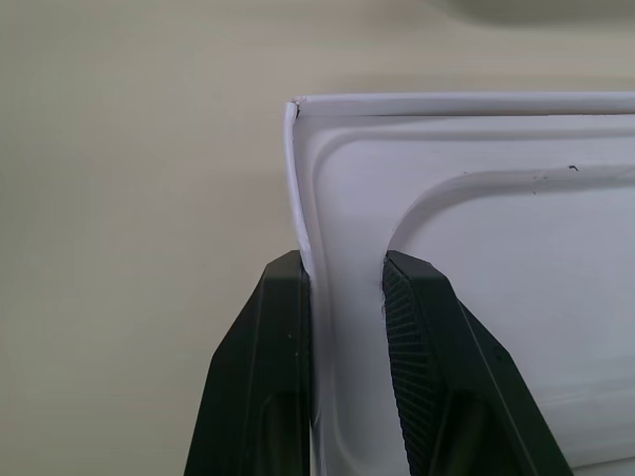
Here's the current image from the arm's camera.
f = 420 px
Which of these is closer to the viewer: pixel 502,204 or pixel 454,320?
Pixel 454,320
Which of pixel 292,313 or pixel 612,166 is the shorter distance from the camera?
Pixel 292,313
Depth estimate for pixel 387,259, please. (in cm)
About 8.5 cm
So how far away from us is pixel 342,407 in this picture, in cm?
About 8.6 cm
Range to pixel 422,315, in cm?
About 6.9 cm
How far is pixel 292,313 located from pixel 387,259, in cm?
About 2.6 cm
